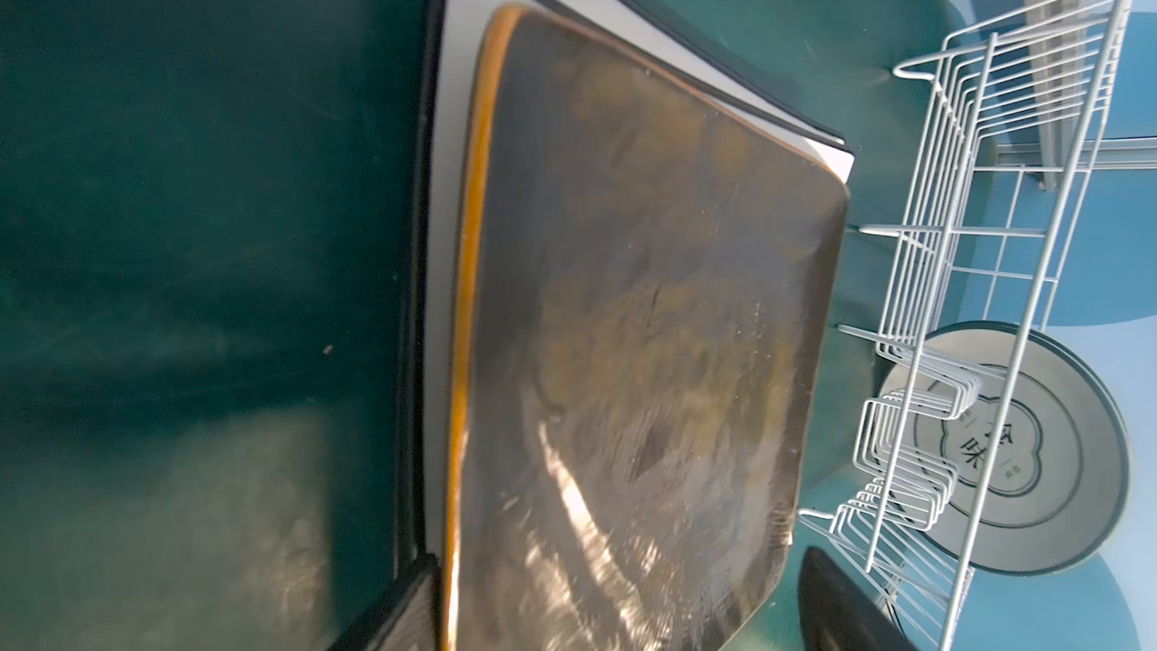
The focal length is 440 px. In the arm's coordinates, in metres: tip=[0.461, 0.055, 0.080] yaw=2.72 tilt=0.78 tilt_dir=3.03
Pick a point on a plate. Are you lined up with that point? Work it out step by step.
Plate: pixel (1063, 464)
Going straight down, the gripper lands at: (532, 502)
Offset right in the picture ≈ 0.415 m
Offset up in the picture ≈ -0.117 m (as if seen from straight overhead; perspective puts the point's pixel above the landing spot)
Picture right, in the arm's axes = (cos(yaw), sin(yaw)) = (cos(2.72), sin(2.72)) = (-0.912, 0.409)
Picture up, in the arm's axes = (-sin(yaw), cos(yaw)) = (-0.409, -0.912)
Move = offset right · picture right + offset up · picture up = 0.415 · (-0.912, 0.409) + (-0.117) · (-0.409, -0.912) = (-0.331, 0.276) m
New position = tip + move = (0.461, 0.055) + (-0.331, 0.276) = (0.130, 0.331) m
Distance to move = √((-0.331)² + 0.276²) = 0.431 m
Lined up (within 0.02 m)? 0.431 ≥ 0.02, so no
